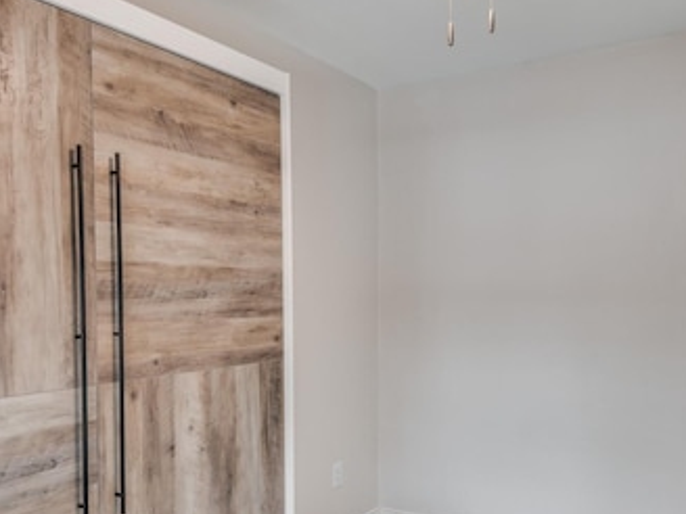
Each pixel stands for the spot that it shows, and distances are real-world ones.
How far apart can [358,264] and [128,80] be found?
1816 mm

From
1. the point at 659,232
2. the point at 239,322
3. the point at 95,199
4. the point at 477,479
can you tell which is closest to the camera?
the point at 95,199

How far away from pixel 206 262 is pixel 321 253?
1.20 m

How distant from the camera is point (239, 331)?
2260 mm

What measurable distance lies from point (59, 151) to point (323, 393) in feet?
6.14

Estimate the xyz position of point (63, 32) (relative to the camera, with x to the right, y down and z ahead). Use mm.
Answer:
(-705, -586, 1824)

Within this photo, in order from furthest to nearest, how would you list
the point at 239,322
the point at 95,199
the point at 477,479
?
the point at 477,479 → the point at 239,322 → the point at 95,199

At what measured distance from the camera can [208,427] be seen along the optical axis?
2.15 meters

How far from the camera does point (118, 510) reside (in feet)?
6.23

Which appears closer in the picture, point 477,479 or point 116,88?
point 116,88

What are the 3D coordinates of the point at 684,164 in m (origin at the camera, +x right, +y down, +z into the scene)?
(1.56, -0.43, 2.63)

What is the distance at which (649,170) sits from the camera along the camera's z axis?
273 centimetres

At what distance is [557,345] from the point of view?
3.01m

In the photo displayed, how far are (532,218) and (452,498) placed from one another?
1.58 metres

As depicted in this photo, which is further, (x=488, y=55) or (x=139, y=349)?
(x=488, y=55)

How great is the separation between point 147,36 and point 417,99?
1.87 m

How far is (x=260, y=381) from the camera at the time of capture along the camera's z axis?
2.33 m

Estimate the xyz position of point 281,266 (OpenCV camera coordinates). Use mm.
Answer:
(-210, 36, 2408)

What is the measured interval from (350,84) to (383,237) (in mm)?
870

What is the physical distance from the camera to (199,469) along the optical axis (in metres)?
2.13

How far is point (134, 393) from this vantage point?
1955 mm

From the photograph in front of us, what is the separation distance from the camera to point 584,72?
295cm

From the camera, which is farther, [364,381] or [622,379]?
[364,381]
